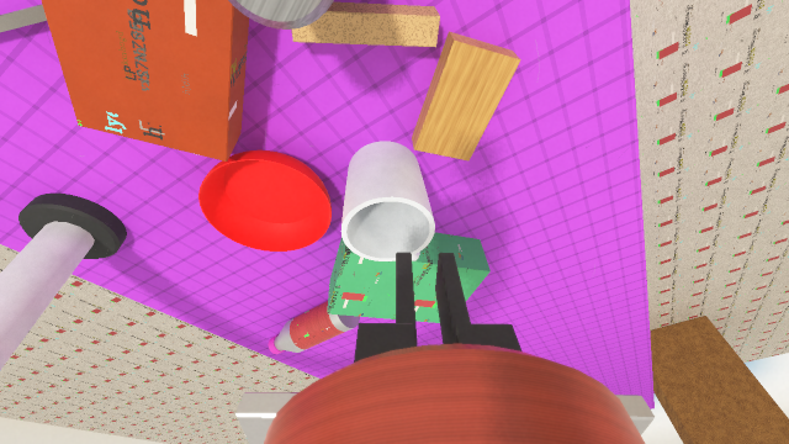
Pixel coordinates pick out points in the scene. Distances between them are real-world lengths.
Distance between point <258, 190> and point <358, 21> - 0.21 m
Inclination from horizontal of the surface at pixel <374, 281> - 0 degrees
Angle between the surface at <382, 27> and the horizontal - 0 degrees
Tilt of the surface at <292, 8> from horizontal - 0 degrees
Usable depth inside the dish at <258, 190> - 0.03 m
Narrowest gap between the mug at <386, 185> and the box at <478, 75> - 0.01 m
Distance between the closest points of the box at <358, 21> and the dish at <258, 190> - 0.10 m
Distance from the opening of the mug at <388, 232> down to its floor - 0.09 m
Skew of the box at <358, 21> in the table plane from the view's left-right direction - 3 degrees
